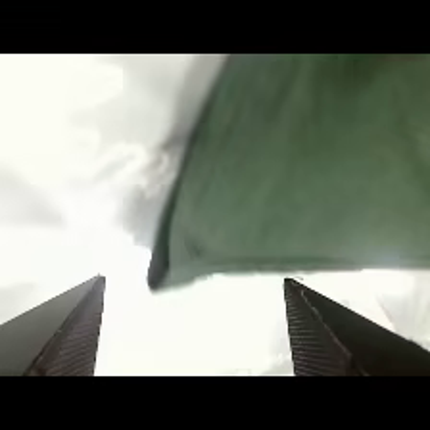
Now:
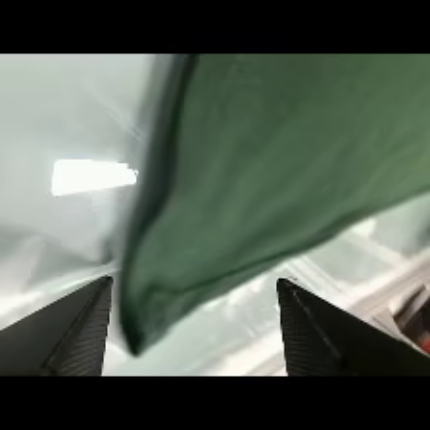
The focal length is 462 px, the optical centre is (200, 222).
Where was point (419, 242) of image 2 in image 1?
out of view
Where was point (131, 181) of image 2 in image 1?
moved
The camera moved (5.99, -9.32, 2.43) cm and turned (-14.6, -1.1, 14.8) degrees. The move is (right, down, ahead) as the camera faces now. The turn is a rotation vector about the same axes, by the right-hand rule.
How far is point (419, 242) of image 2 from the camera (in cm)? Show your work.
Match in image 1: out of view, so can't triangulate
Depth by eye ~ 49.6 cm
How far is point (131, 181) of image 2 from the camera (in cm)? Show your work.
Match in image 1: it moved, so can't triangulate
Depth by eye ~ 15.9 cm
